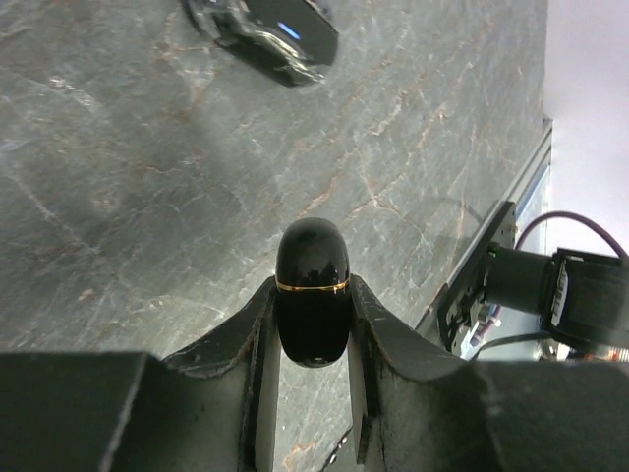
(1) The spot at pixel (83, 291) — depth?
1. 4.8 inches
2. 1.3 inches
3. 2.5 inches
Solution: 1
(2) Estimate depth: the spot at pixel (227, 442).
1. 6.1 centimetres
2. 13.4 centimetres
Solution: 1
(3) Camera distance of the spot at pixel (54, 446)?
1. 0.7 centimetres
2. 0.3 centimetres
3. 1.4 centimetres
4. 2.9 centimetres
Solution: 4
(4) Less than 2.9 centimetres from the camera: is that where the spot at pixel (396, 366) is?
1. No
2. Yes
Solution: 1
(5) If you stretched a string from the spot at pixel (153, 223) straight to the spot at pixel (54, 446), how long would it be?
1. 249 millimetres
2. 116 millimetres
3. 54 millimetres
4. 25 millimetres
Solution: 2
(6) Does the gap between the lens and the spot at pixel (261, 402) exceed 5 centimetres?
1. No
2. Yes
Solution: 2
